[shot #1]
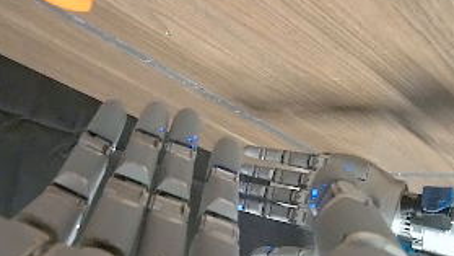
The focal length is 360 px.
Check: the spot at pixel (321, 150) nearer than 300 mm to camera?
No.
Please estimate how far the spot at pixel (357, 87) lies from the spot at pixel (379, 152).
Estimated: 195 mm.
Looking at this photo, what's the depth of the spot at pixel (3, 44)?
It's roughly 548 mm from the lens.
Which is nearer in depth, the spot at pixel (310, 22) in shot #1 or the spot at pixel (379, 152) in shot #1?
The spot at pixel (310, 22) in shot #1 is closer to the camera.
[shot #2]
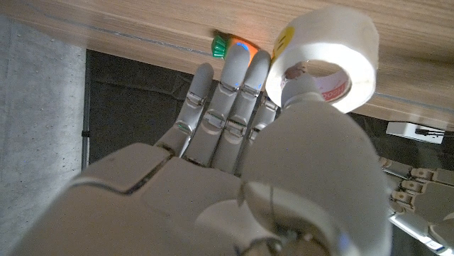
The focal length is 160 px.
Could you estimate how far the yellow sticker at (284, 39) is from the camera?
It's 99 mm away.
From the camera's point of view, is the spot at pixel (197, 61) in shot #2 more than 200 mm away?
Yes.
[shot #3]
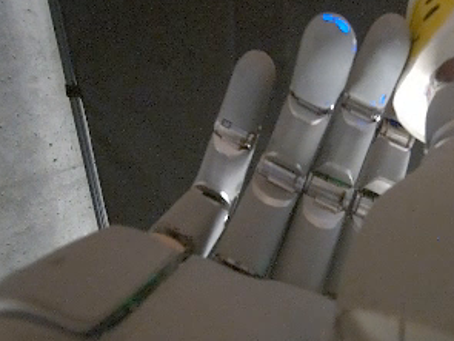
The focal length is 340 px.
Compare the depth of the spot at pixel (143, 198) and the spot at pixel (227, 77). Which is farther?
It would be the spot at pixel (143, 198).
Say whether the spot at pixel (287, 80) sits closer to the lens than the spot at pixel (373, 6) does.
No.
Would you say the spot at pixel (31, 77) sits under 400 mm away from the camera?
No.
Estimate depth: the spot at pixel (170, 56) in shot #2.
Its depth is about 453 mm.
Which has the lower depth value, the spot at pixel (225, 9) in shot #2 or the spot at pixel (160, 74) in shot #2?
Closer: the spot at pixel (225, 9) in shot #2
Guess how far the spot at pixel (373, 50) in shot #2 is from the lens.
It's 85 mm away.
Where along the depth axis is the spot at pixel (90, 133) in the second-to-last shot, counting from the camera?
I'd estimate 692 mm.
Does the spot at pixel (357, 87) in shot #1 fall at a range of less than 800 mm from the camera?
Yes.
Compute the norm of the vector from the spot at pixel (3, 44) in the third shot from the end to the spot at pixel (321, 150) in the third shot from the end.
Approximately 527 mm.
